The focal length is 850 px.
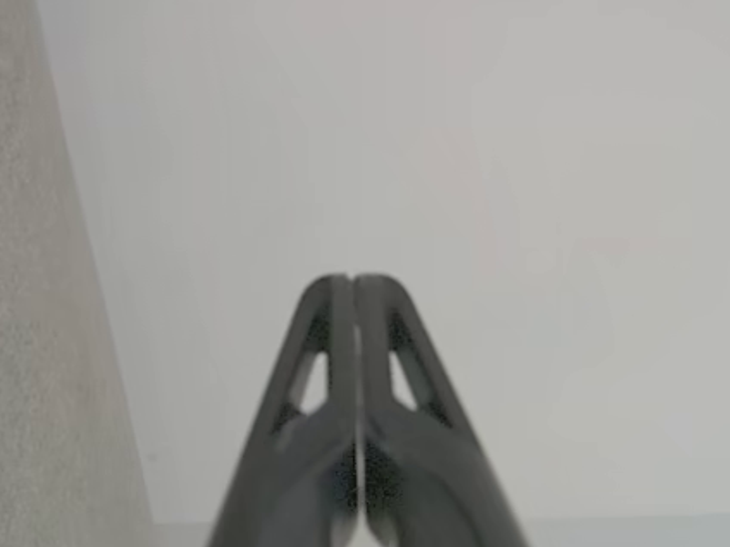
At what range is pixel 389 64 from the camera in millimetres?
576

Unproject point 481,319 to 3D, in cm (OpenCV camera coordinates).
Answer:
(9.4, 3.4, 71.2)

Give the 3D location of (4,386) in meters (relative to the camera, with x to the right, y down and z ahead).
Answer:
(-0.136, 0.041, 0.326)

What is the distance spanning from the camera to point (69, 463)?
15.89 inches

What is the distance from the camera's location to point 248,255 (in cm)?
69.3

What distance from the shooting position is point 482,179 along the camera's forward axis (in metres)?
0.626

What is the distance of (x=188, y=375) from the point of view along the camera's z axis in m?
0.790

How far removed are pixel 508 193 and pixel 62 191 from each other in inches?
13.29

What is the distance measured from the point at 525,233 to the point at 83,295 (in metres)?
0.342

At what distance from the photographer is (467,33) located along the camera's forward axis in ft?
1.829

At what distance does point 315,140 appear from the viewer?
619mm

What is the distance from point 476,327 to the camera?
71.7 centimetres

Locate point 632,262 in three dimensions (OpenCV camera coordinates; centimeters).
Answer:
(20.3, -1.1, 65.7)

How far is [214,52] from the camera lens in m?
0.580
